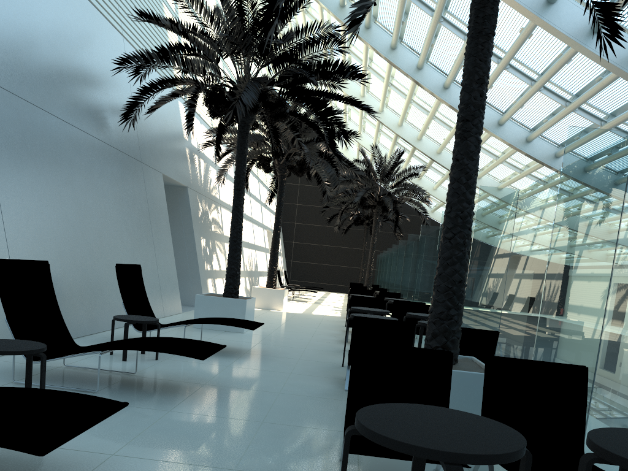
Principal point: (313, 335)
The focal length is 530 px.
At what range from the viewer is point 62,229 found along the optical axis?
25.6 feet

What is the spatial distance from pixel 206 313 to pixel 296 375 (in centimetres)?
404

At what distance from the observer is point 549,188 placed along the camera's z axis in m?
5.84

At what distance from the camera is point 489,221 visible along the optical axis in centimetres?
699

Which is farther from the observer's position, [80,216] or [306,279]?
[306,279]

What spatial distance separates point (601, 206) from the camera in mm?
4184

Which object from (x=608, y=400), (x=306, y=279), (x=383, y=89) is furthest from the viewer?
(x=306, y=279)

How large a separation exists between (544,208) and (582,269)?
6.35ft

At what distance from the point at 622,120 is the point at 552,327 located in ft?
33.4

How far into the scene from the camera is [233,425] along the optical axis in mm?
4458

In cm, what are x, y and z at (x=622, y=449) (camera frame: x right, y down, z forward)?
(122, 45, 212)

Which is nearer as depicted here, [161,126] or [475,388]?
[475,388]

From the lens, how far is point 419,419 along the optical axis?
226 cm

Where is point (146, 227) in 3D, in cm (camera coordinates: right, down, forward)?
(-348, -224, 1112)

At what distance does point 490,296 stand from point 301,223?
28749 millimetres

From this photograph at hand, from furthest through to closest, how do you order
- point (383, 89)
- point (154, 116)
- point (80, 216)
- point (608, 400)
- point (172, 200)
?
point (383, 89) → point (172, 200) → point (154, 116) → point (80, 216) → point (608, 400)

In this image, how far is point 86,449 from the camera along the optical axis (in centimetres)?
359

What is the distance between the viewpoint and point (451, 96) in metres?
15.6

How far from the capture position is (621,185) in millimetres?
4157

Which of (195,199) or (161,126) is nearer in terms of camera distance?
(161,126)

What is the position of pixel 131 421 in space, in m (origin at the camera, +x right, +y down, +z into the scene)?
(-1.47, 0.69, 4.29)

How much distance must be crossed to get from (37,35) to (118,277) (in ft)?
12.2

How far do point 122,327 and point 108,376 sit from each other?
4.00 m
